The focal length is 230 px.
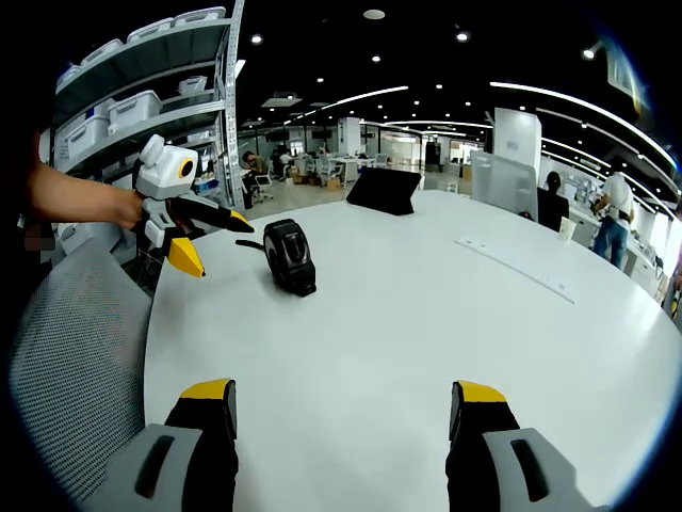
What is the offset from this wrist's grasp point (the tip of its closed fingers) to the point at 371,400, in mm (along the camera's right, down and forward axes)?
(18, 40, 32)

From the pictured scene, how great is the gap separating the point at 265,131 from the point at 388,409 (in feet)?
20.860

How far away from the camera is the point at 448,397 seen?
152mm

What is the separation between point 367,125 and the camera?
4907 millimetres

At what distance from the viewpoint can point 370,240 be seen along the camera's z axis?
435 millimetres

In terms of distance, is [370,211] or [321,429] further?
[370,211]

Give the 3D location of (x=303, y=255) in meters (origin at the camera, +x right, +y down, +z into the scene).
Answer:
(-0.052, -0.021, 0.288)

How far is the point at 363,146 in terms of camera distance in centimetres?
513.8

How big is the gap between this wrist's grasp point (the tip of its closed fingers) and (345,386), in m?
0.055

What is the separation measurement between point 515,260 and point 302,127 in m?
6.210

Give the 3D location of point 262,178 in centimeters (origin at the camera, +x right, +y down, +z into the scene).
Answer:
(-153.3, -176.8, 383.0)

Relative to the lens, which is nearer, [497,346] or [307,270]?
[497,346]

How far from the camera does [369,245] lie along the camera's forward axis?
415 mm

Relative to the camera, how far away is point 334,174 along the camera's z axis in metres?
4.450

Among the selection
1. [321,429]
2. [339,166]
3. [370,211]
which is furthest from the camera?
[339,166]

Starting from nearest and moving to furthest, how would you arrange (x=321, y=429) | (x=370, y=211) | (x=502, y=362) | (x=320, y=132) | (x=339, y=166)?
(x=321, y=429) < (x=502, y=362) < (x=370, y=211) < (x=339, y=166) < (x=320, y=132)

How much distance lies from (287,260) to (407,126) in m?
6.106

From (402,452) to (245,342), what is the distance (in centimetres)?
18.0

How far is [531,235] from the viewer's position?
1.580 feet

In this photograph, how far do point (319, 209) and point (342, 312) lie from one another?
498 millimetres

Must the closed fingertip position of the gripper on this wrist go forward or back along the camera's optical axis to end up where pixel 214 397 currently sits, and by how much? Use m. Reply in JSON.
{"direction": "back", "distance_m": 0.048}

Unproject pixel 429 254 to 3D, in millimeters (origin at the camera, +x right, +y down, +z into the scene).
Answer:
(150, -30, 370)

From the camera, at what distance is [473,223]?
1.736 feet

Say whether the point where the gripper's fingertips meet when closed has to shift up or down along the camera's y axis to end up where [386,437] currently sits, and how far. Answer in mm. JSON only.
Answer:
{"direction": "down", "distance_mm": 58}

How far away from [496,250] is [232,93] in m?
1.155

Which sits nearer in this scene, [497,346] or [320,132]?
[497,346]

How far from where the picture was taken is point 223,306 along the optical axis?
273 mm
